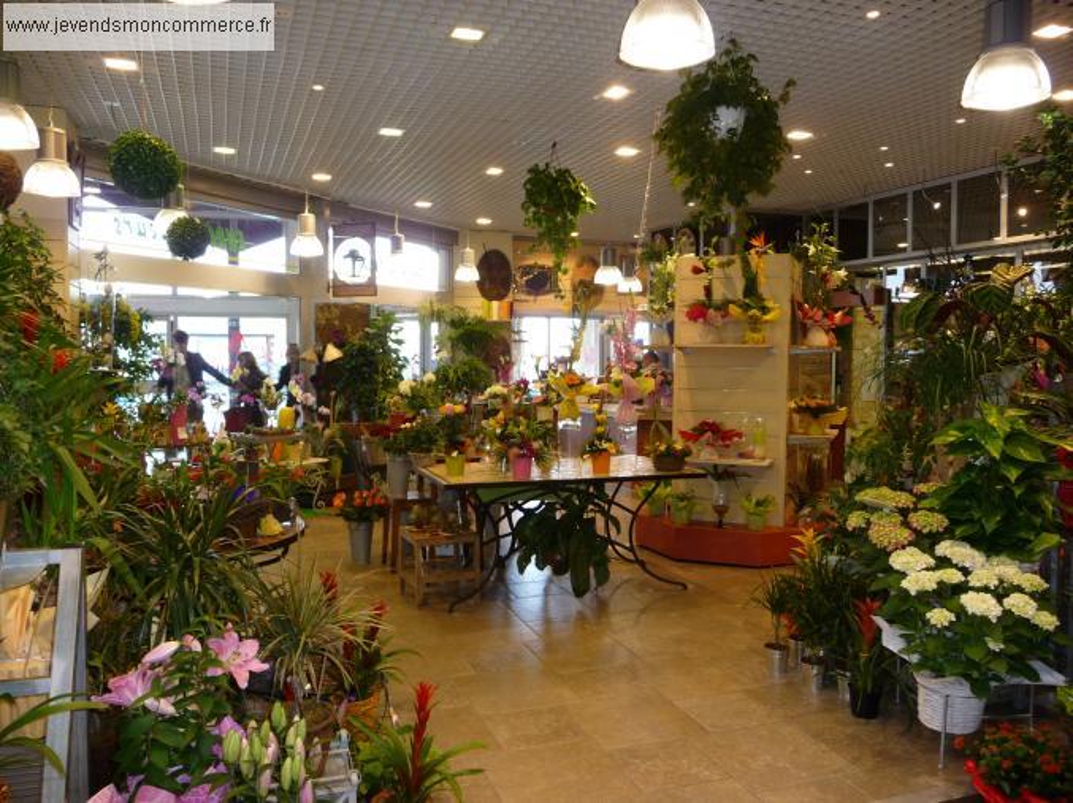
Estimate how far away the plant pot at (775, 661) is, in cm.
416.0
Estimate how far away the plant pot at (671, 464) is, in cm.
544.1
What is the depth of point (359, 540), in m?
6.281
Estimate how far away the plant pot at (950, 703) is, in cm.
322.7
